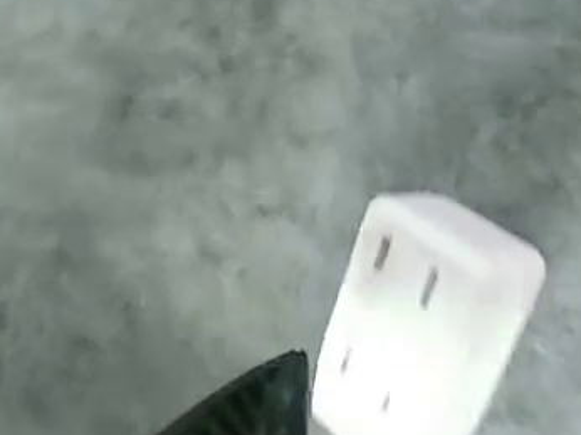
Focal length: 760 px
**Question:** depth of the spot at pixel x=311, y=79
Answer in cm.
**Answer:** 15.3

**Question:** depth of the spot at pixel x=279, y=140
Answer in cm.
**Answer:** 15.8

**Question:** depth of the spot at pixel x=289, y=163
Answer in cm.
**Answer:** 16.0

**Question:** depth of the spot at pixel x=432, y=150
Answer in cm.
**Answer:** 15.4

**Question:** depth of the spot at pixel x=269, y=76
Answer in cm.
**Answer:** 15.4

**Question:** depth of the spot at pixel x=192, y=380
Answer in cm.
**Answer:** 18.3

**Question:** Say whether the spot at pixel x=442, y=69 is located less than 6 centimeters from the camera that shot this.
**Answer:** nope

